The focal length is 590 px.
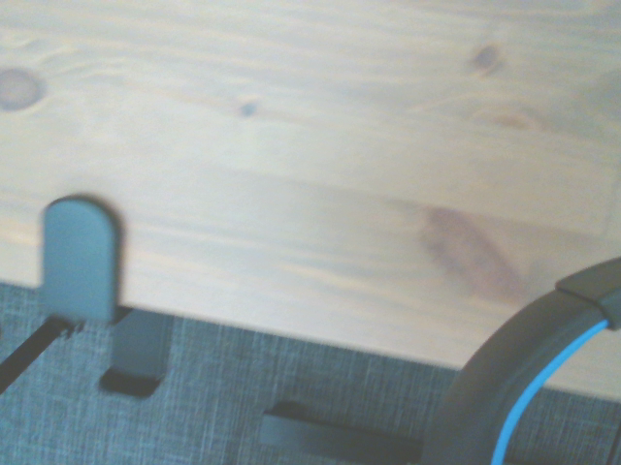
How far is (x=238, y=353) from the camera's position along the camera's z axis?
1.112 m

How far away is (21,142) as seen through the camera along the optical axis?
11.66 inches

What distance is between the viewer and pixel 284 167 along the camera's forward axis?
0.289 metres

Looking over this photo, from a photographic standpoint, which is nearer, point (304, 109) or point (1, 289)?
point (304, 109)

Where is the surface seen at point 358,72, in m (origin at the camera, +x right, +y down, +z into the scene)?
(0.022, -0.073, 0.277)

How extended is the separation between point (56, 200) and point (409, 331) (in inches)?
7.45

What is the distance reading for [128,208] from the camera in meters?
0.299

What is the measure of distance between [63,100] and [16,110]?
25 mm

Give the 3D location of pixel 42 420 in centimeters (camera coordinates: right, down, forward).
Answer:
(-53.2, 38.4, 117.4)

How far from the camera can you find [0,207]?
304mm

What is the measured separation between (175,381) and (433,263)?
37.03 inches

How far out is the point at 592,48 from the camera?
0.267 metres

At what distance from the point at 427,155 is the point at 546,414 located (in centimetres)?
95.1

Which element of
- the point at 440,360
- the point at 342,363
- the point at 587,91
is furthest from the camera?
the point at 342,363

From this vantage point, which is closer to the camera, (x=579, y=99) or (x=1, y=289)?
(x=579, y=99)

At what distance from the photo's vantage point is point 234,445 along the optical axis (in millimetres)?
1150

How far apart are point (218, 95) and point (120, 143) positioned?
55mm

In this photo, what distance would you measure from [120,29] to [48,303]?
143 mm

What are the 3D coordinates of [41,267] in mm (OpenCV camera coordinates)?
(-137, 21, 301)

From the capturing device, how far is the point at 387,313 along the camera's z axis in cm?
30.1

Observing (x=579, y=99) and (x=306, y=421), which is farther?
(x=306, y=421)

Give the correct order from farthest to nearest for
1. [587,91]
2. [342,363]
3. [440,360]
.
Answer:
[342,363]
[440,360]
[587,91]

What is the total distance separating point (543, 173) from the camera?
0.923 feet
